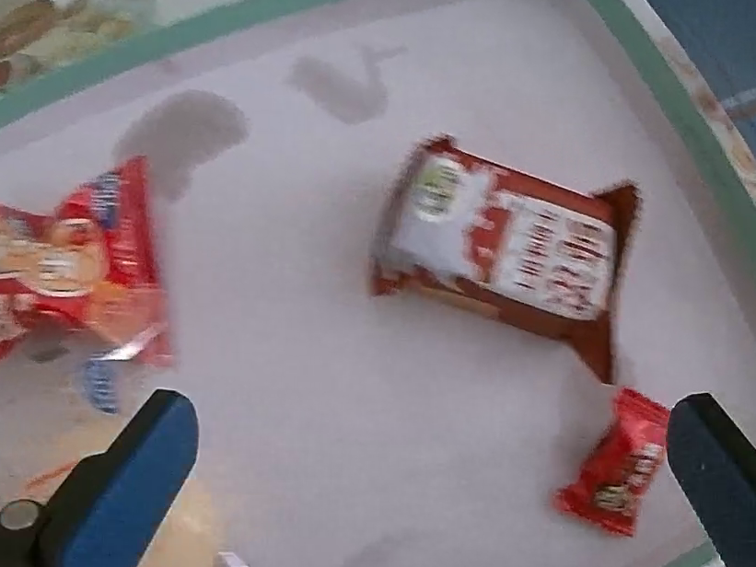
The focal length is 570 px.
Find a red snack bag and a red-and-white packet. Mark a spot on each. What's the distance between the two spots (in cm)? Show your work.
Red snack bag: at (48, 267), depth ~ 14.6 cm
Red-and-white packet: at (504, 247), depth ~ 16.5 cm
Gap across the image ~ 13.9 cm
Depth gap = 16.5 - 14.6 = 1.9 cm
Total distance = sqrt(gap across the image**2 + depth gap**2) = sqrt(13.9**2 + 1.9**2) = 14.0 cm
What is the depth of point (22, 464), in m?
0.155
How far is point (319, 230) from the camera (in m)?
0.194
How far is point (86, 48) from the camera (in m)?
0.230
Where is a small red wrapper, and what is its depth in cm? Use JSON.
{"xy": [616, 468], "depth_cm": 15.1}
